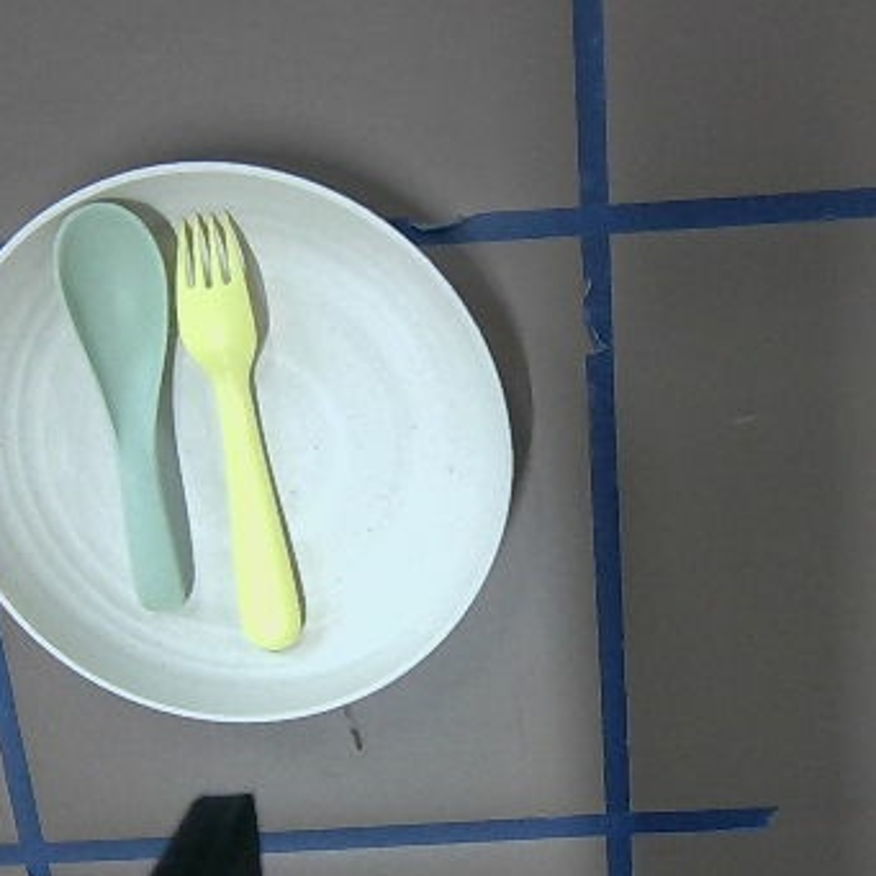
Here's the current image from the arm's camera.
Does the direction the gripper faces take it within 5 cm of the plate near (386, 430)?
no

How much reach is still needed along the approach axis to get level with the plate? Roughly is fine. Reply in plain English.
Around 28 cm to go.

